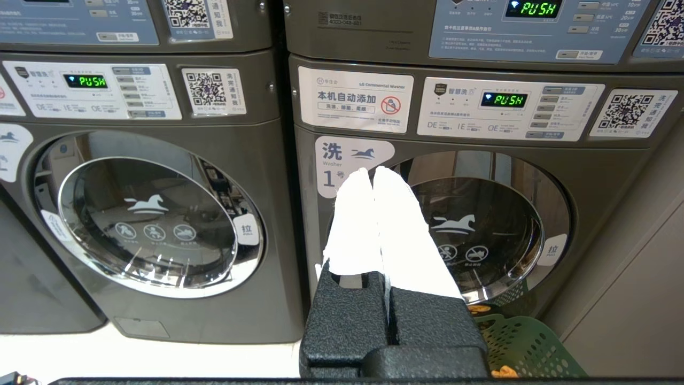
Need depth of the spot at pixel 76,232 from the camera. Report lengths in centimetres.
86.7 cm

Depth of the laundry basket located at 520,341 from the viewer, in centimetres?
102.6 cm

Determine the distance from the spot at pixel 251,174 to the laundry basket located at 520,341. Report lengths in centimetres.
90.1 cm

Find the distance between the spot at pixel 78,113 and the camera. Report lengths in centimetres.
64.2 cm

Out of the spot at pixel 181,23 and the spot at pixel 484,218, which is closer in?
the spot at pixel 181,23

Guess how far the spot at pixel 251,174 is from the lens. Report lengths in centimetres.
74.4 cm

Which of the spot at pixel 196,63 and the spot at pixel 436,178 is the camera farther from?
the spot at pixel 436,178

